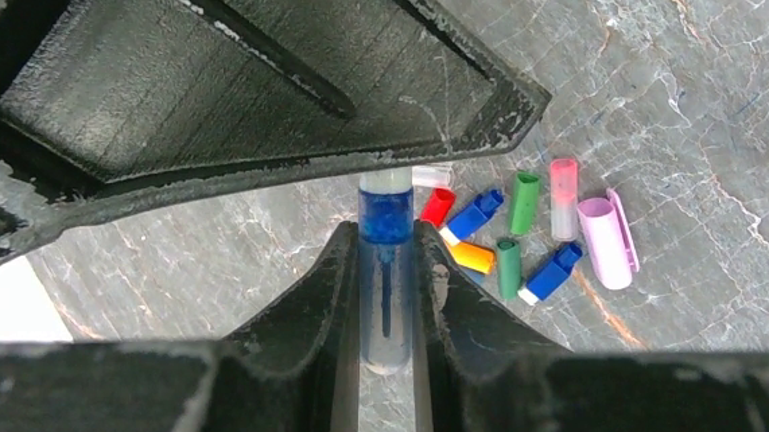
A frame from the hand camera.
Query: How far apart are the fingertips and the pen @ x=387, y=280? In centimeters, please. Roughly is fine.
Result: It's 3cm.
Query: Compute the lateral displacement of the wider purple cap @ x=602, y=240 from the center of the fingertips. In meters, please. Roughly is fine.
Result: 0.10m right, approximately.
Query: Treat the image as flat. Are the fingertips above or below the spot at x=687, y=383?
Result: In the image, the fingertips are above the spot at x=687, y=383.
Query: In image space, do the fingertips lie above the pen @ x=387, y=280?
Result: Yes.
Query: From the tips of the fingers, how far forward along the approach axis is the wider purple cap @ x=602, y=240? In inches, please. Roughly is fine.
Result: About 2in.
